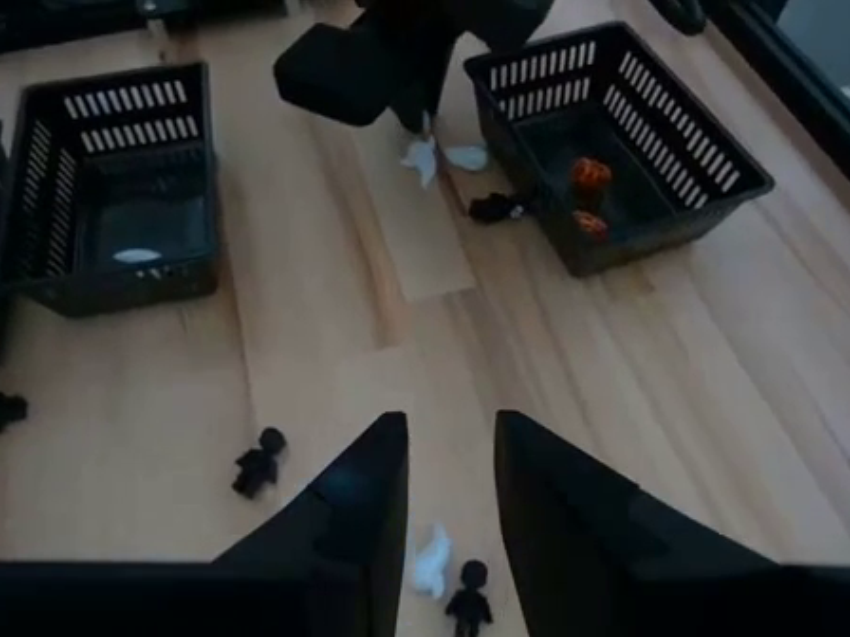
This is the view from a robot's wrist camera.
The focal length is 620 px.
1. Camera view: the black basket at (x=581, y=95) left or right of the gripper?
right
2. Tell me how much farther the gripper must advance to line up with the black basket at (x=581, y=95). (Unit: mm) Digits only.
347
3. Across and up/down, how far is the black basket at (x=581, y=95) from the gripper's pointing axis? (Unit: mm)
right 119 and up 58
